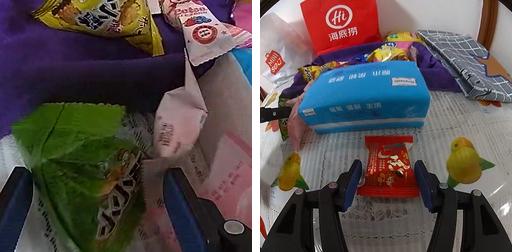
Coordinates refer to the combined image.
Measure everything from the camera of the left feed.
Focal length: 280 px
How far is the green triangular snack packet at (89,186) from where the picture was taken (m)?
0.106 m
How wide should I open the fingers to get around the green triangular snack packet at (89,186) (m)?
0.045 m
